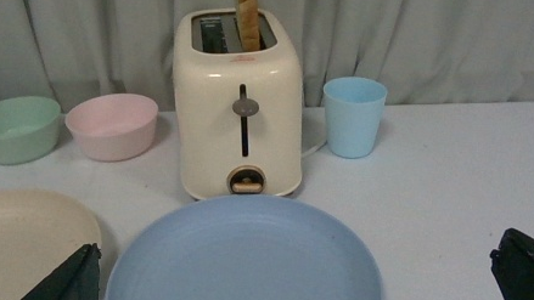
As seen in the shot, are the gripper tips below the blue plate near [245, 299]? no
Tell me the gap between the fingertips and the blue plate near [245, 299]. 330 millimetres
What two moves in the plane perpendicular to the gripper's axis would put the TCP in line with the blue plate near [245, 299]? 3 millimetres to the left / 254 millimetres down
